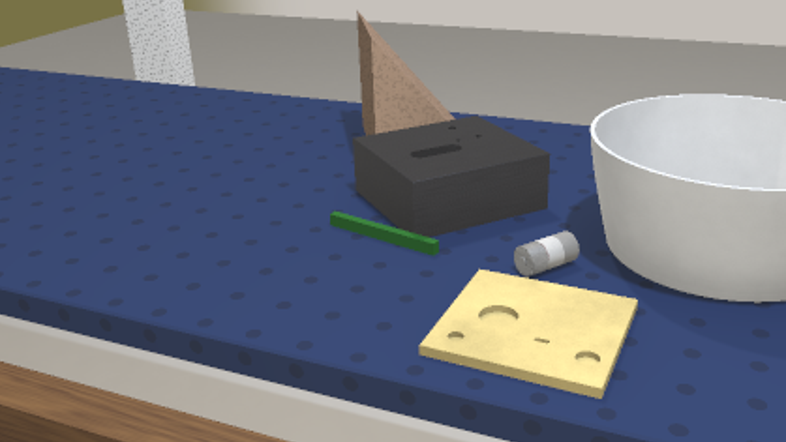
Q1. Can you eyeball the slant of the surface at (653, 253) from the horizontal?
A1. 76 degrees

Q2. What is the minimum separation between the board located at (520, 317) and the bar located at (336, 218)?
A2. 5 cm

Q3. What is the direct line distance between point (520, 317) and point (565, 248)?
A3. 10 cm

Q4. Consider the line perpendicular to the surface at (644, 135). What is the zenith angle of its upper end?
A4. 79 degrees

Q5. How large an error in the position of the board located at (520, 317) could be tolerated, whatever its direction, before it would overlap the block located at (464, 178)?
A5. 9 cm

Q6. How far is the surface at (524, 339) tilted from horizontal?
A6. 0 degrees

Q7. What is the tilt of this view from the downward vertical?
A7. 65 degrees

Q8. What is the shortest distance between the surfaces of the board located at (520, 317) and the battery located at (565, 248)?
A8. 1 cm

